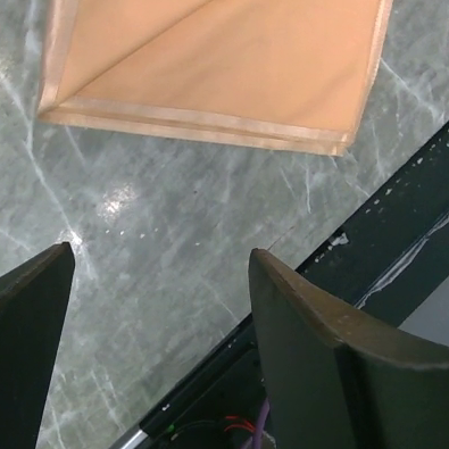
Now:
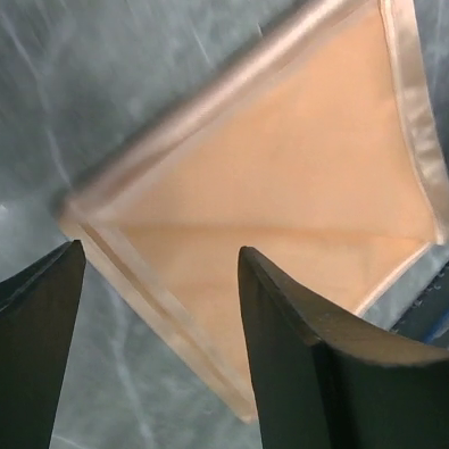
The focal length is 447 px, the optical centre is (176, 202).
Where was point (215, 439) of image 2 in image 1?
[159, 269]
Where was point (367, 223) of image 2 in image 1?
[302, 52]
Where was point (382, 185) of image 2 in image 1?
[311, 10]
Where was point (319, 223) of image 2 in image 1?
[232, 47]
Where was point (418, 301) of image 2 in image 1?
[420, 161]
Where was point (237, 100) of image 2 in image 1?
out of view
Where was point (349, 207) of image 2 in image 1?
[269, 32]
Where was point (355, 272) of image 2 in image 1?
[300, 108]
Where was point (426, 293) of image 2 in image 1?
[432, 152]
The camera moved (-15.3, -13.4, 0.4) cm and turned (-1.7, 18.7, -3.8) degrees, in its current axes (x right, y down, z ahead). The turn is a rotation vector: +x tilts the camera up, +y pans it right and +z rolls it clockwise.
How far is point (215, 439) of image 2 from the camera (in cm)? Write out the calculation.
Match in image 1: (159, 269)
Lens distortion: small
With the camera's turn undone = (159, 269) rotated by (1.7, -18.7, 3.8) degrees = (2, 253)
Disparity in x = 2 - 215 = -213 px
Pixels from centre = 2 - 176 = -174 px
Depth = (focal length * move right - pixels from centre * move ahead) / disparity = (447 * (-15.3) - (-174) * 0.4) / (-213) = (-6839.1 - (-69.6)) / (-213) = -6769.5 / (-213) = 31.8 cm
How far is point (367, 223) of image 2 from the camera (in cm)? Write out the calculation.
Match in image 1: (302, 52)
Lens distortion: small
With the camera's turn undone = (302, 52) rotated by (1.7, -18.7, 3.8) degrees = (163, 47)
Disparity in x = 163 - 367 = -204 px
Pixels from centre = 163 - 176 = -13 px
Depth = (focal length * move right - pixels from centre * move ahead) / disparity = (447 * (-15.3) - (-13) * 0.4) / (-204) = (-6839.1 - (-5.2)) / (-204) = -6833.9 / (-204) = 33.5 cm
